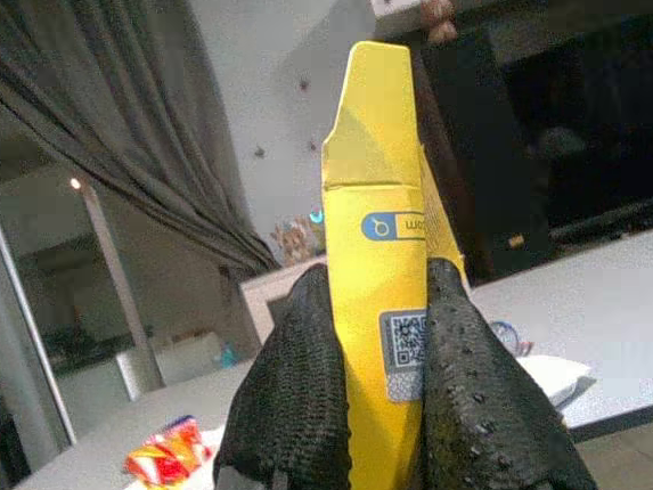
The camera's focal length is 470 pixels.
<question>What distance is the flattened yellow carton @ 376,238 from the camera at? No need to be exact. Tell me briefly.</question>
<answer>The flattened yellow carton @ 376,238 sits about 8 centimetres away.</answer>
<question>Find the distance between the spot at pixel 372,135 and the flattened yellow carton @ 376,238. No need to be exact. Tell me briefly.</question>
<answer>Estimated: 2 centimetres.</answer>
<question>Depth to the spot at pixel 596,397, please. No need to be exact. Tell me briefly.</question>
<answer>I'd say 46 centimetres.</answer>
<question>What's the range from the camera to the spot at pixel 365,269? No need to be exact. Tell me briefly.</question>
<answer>Roughly 8 centimetres.</answer>
